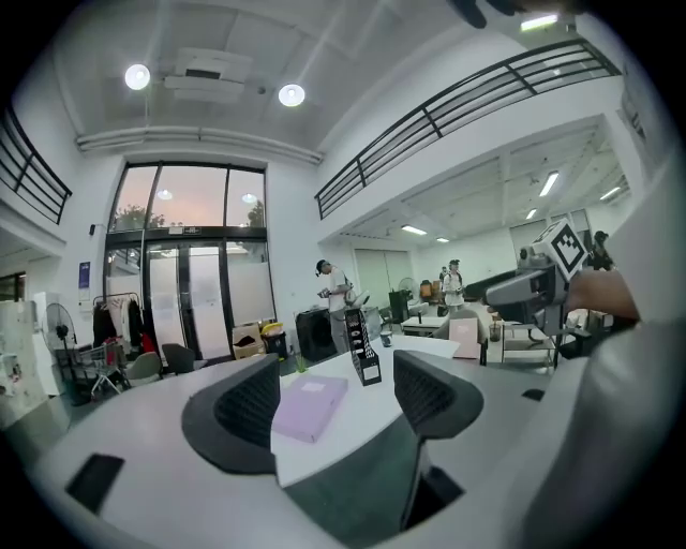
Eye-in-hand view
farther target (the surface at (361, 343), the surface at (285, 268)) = the surface at (285, 268)
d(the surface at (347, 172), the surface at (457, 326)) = 351.9 centimetres
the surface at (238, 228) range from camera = 309.9 centimetres
